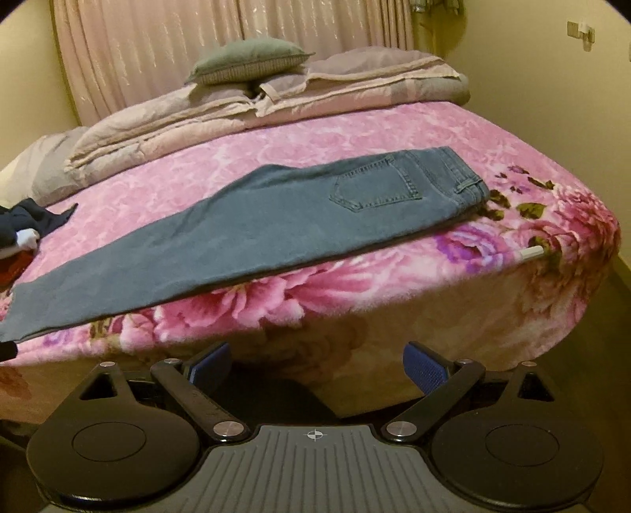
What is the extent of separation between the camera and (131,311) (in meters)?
0.338

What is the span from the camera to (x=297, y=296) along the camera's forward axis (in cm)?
32.5

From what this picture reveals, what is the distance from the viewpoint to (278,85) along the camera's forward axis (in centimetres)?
78.2

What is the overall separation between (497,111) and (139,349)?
223.9 cm

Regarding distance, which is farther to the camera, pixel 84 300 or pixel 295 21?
pixel 295 21

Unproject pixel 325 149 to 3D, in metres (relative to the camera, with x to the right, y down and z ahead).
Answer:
(0.024, -0.287, 0.641)

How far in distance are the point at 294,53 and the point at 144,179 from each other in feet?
1.974

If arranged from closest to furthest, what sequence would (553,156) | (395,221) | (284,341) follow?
(284,341) < (395,221) < (553,156)

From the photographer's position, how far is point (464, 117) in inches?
29.11

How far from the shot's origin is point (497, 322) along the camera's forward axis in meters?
0.376

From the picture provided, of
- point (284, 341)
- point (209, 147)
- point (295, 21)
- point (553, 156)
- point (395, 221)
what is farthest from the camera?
point (295, 21)

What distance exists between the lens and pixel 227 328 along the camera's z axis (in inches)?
12.14

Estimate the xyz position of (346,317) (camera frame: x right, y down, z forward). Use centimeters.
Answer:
(3.4, 4.7, 31.6)

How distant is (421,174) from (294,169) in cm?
21.7

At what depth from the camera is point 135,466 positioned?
0.039 meters

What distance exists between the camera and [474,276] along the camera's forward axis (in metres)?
0.317

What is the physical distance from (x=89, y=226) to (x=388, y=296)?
709mm

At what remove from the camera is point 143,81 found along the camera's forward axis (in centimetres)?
146.9

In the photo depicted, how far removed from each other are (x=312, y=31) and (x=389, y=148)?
163.6 centimetres

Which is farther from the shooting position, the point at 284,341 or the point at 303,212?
the point at 303,212

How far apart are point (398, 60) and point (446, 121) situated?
0.345 metres

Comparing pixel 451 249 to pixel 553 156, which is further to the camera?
pixel 553 156

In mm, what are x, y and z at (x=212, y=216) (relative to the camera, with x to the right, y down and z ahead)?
(-166, -93, 453)
